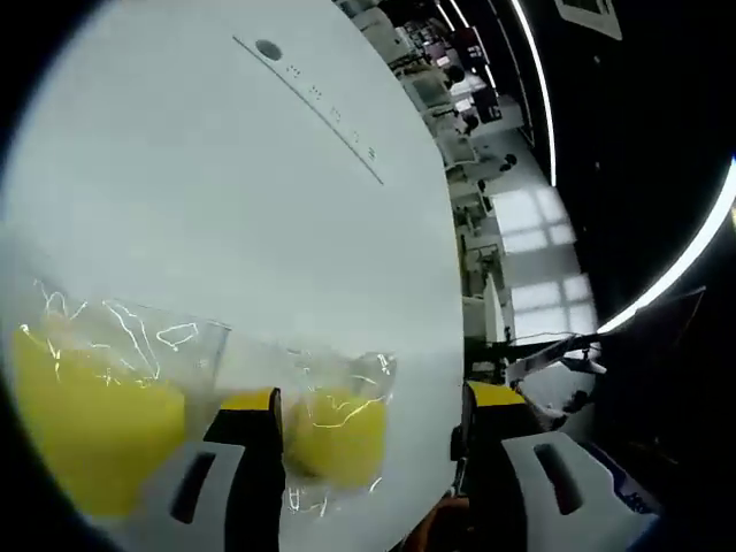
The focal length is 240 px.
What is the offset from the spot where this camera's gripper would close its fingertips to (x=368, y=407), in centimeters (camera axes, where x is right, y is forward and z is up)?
(-0.1, 4.7, -5.2)

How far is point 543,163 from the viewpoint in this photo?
4.289 meters

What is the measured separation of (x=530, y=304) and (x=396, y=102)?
456.9 centimetres

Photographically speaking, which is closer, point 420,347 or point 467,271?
point 420,347

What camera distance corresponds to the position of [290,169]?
193mm

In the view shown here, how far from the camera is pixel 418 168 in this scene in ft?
1.793

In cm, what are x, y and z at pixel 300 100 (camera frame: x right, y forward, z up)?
(-8.2, 21.3, 19.9)

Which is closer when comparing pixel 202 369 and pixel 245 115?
pixel 202 369

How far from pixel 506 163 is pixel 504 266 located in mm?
2202

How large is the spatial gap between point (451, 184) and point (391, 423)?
377.5 centimetres

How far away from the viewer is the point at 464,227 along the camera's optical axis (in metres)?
4.266

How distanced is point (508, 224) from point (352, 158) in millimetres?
5141

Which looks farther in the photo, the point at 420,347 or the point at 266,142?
the point at 420,347

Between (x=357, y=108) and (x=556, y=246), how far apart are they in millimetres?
5160

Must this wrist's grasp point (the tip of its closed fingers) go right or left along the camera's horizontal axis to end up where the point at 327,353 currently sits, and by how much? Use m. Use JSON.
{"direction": "left", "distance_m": 0.036}

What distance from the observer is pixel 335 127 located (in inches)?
10.45

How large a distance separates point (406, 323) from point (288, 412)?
21.7 cm

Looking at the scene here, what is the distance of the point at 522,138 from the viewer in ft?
15.304

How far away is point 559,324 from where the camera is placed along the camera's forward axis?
351.4cm

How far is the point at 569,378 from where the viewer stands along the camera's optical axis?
293.9 cm

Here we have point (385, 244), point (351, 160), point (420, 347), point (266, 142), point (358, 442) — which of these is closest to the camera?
point (358, 442)

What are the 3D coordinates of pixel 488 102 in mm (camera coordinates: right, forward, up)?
(1607, 2474, 2430)

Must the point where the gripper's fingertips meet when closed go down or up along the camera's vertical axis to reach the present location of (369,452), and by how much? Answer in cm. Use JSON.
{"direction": "down", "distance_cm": 8.8}

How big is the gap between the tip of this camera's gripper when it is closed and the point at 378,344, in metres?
0.144

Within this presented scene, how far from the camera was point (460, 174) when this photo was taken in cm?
313.4

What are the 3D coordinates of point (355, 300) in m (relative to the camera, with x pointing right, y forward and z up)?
(-0.017, 0.244, -0.024)

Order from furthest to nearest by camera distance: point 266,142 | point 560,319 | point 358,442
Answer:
point 560,319
point 266,142
point 358,442
